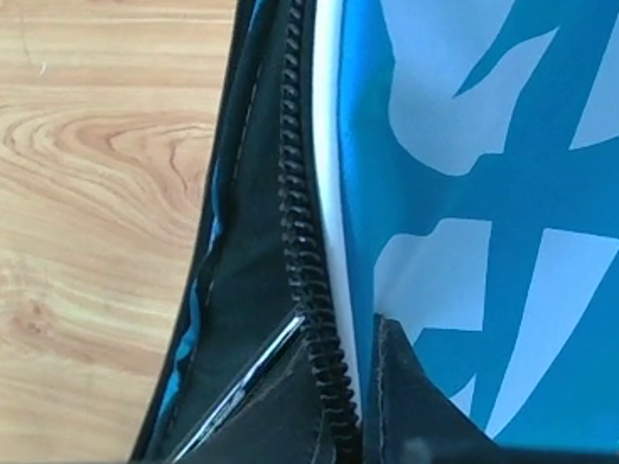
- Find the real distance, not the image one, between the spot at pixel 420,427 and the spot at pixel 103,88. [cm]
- 31.2cm
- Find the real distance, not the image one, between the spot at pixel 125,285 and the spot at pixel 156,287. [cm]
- 2.0cm
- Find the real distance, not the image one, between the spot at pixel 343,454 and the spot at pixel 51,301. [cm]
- 34.8cm
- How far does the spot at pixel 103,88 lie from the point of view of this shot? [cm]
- 36.1cm
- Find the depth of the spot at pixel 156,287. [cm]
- 35.8cm
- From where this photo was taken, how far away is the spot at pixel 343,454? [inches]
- 3.2in
